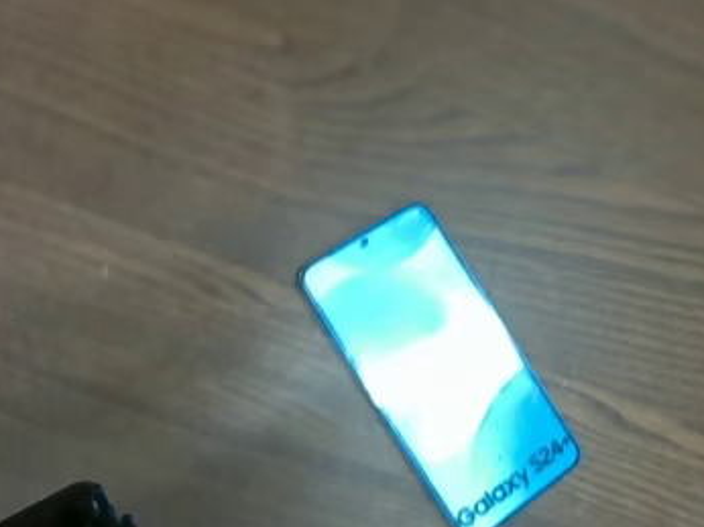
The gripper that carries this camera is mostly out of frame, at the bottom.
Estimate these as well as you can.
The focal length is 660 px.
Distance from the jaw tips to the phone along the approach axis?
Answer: ~20.1 cm
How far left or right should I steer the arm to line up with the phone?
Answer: Right 0.7 cm
